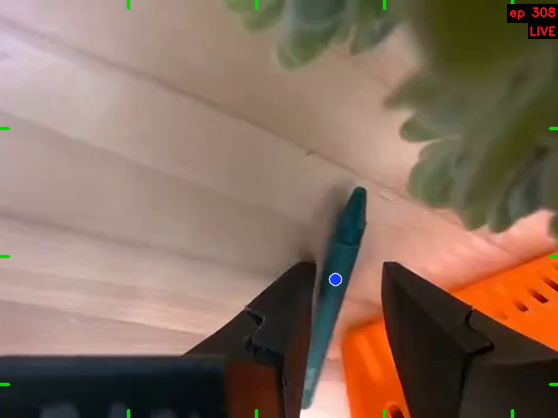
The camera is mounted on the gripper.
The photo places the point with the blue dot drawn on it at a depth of 106 mm.
